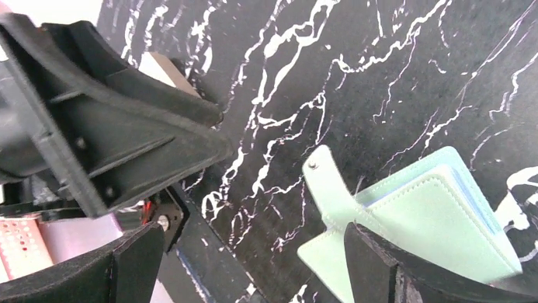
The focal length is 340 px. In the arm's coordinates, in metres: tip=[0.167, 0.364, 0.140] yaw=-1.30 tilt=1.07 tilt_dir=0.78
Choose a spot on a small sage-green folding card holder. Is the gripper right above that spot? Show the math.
Small sage-green folding card holder: pixel (425, 209)
Where the gripper would land: (327, 219)
Gap right in the picture ≈ 0.048 m
Gap up in the picture ≈ 0.006 m
Picture right, in the arm's axes = (cos(yaw), sin(yaw)) = (cos(-1.30), sin(-1.30)) = (0.267, -0.964)
Picture up, in the arm's axes = (-sin(yaw), cos(yaw)) = (0.964, 0.267)
Move = gap right × picture right + gap up × picture up = 0.048 × (0.267, -0.964) + 0.006 × (0.964, 0.267) = (0.019, -0.045) m
Target = tip + move = (0.167, 0.364) + (0.019, -0.045) = (0.186, 0.319) m
Length of the move = √(0.019² + (-0.045)²) = 0.049 m
Lined up (within 0.02 m)? 0.049 ≥ 0.02, so no
